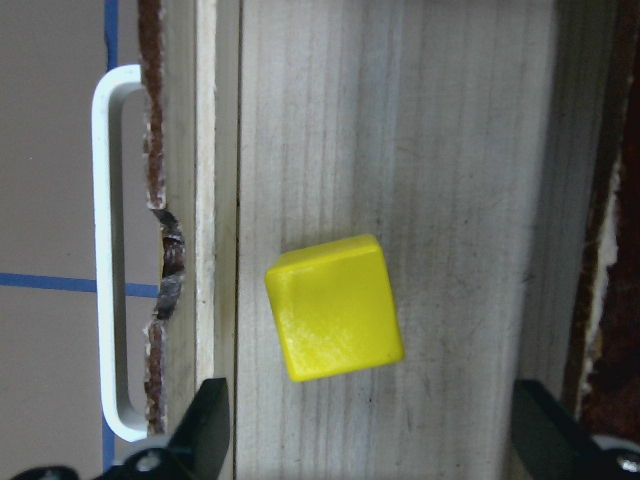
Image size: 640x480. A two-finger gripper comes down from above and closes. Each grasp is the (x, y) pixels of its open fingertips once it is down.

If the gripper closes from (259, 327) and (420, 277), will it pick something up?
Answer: Yes

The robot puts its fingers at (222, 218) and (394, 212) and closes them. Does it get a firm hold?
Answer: No

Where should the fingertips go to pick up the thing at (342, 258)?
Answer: [[263, 314], [414, 279]]

